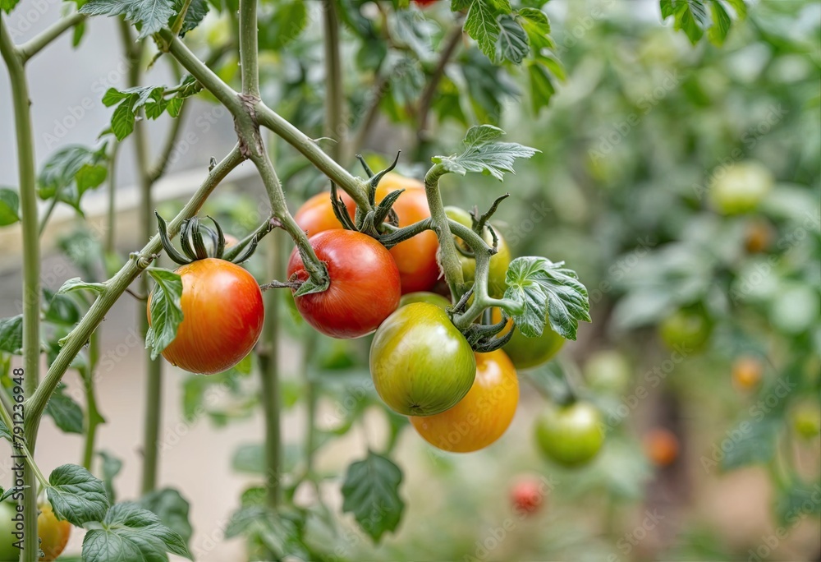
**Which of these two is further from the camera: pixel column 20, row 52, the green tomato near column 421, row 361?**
Pixel column 20, row 52 is the farther one.

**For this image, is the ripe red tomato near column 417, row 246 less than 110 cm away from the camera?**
Yes.

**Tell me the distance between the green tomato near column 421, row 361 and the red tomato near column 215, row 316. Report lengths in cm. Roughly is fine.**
9 cm or so.

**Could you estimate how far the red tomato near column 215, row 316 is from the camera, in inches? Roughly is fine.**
Looks like 17 in.

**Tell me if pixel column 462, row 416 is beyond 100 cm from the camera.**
No.

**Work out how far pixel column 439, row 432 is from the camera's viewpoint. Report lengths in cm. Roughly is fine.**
That's 49 cm.

